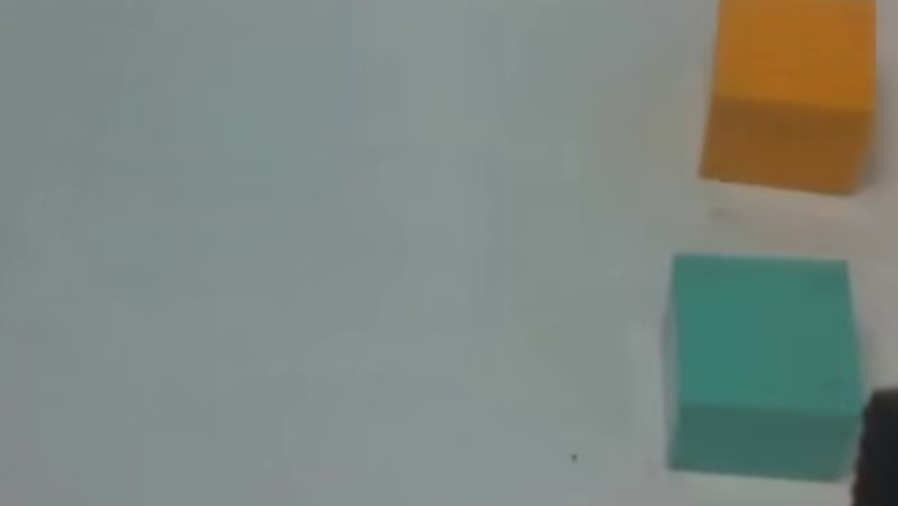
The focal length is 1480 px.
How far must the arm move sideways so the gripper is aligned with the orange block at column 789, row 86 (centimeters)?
Right: 14.4 cm

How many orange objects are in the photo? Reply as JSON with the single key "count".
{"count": 1}

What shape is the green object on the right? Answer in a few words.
A cube-like block

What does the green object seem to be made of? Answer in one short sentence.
It seems to be made of smooth plastic or painted wood.

